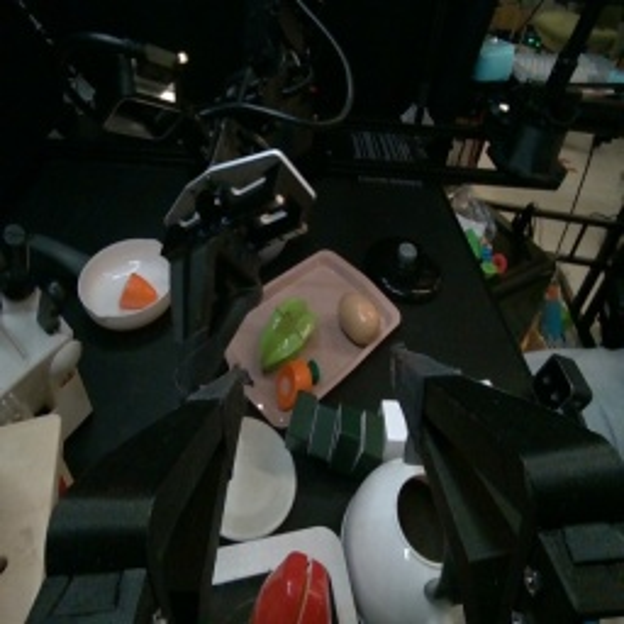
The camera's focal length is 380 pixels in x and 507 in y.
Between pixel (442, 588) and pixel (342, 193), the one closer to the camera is pixel (442, 588).
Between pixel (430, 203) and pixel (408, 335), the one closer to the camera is pixel (408, 335).
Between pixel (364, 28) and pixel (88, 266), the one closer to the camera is pixel (88, 266).
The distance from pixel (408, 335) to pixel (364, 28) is 43 centimeters.
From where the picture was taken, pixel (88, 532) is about 7 centimeters away.
